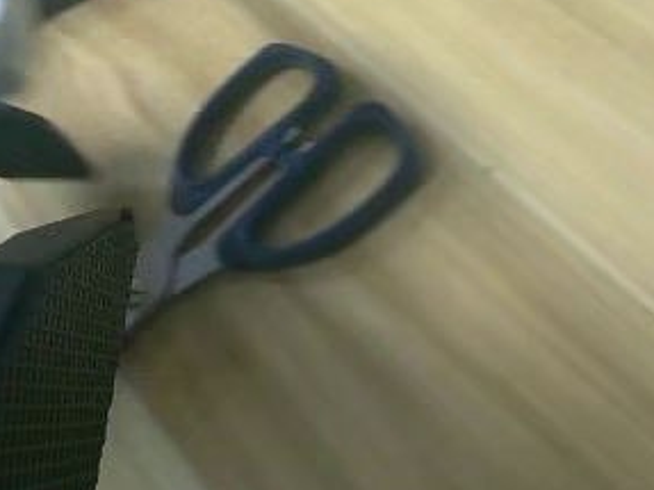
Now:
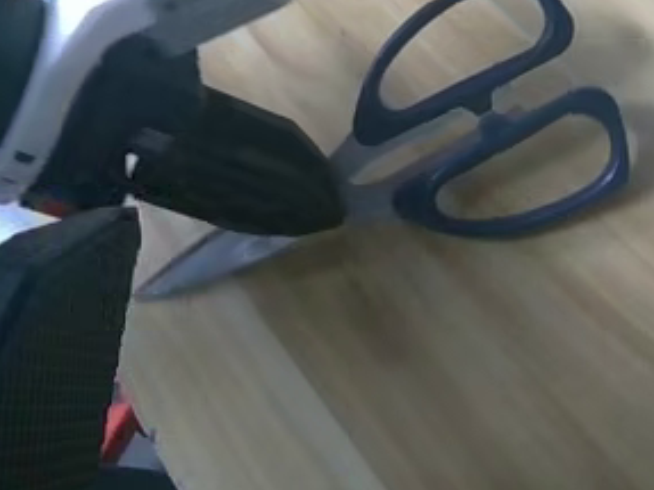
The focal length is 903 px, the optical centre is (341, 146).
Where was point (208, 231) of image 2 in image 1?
hidden
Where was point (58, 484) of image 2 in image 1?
on the gripper
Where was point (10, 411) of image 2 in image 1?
on the gripper
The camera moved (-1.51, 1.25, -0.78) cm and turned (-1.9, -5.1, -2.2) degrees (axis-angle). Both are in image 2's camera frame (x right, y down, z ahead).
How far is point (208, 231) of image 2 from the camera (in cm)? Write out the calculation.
Match in image 1: hidden, so can't triangulate
Depth ≈ 32.7 cm
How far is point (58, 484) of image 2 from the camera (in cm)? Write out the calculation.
Match in image 1: it moves with the camera, so can't triangulate
Depth ≈ 8.0 cm
